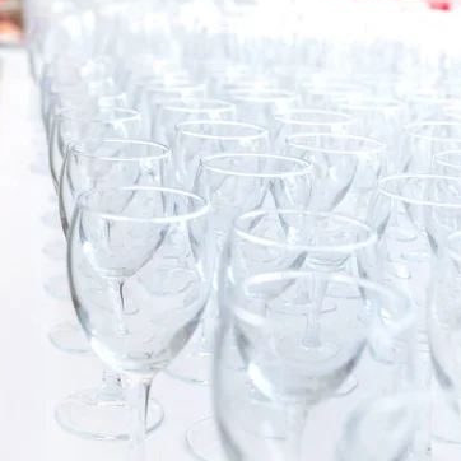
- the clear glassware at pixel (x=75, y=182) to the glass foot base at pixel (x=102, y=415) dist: 12.9cm.
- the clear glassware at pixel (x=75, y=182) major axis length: 16.3cm.
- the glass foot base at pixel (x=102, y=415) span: 5.7cm.
